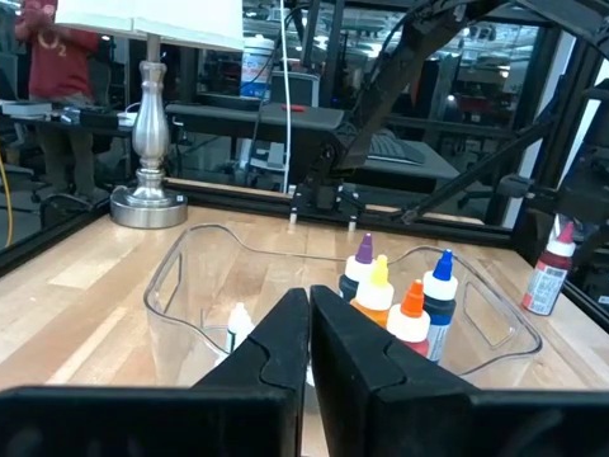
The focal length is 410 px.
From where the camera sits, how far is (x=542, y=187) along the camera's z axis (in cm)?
51.4

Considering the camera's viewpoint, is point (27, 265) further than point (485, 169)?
No

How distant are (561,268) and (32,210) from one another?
328.6 centimetres

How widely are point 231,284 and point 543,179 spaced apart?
0.574m

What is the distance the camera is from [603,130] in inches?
18.57

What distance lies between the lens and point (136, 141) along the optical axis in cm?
64.0

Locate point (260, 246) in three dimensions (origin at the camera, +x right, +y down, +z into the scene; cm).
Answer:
(-6.7, 2.8, 62.0)

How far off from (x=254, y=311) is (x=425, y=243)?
40.6 cm

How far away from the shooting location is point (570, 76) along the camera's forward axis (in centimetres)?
68.3

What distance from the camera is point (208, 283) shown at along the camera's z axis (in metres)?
0.488

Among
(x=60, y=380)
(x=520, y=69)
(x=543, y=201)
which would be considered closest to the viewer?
(x=60, y=380)

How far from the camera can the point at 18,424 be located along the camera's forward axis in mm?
33

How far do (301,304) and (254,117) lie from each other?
3.508 feet

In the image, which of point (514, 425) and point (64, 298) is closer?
point (514, 425)

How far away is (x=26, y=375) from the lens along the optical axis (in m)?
0.304

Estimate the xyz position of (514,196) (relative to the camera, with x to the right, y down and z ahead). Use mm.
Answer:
(256, -40, 523)

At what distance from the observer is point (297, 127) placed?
1088mm

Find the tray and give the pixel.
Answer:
[168, 286]
